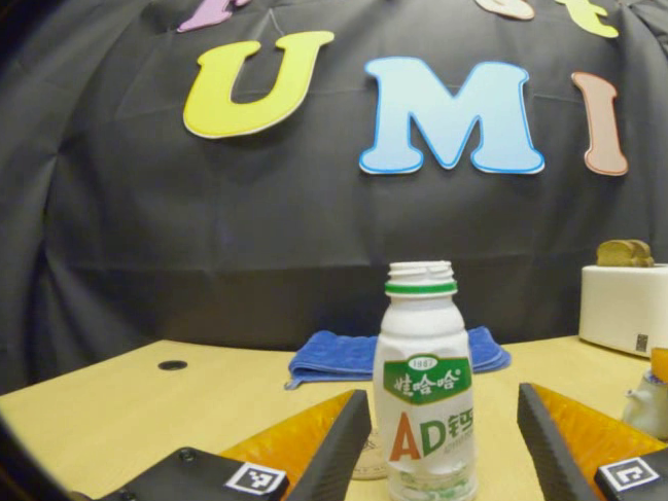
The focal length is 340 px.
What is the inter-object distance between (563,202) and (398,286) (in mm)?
592

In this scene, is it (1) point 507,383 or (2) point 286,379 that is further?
(2) point 286,379

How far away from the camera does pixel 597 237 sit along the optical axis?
1.761 ft

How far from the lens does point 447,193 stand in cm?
59.5

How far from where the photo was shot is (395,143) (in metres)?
0.610

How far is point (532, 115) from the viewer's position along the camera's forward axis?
1.816 feet

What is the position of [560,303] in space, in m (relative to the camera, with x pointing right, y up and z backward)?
(0.467, -0.134, -0.564)

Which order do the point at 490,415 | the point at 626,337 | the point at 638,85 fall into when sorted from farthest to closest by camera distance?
the point at 638,85, the point at 626,337, the point at 490,415

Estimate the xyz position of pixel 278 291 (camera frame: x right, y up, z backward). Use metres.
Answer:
(-0.118, -0.094, -0.670)

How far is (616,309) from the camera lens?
1.295 ft

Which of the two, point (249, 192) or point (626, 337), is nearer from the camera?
point (626, 337)

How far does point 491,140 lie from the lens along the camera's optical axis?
0.572 metres

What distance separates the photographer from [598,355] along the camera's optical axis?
39.0 cm

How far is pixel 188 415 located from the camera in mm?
342

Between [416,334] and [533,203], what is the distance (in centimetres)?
56.2

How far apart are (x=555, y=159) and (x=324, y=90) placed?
52.3 cm

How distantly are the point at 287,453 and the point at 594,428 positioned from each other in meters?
0.109

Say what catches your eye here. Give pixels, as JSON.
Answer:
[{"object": "tabletop", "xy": [116, 399]}, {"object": "water bottle", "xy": [424, 389]}]
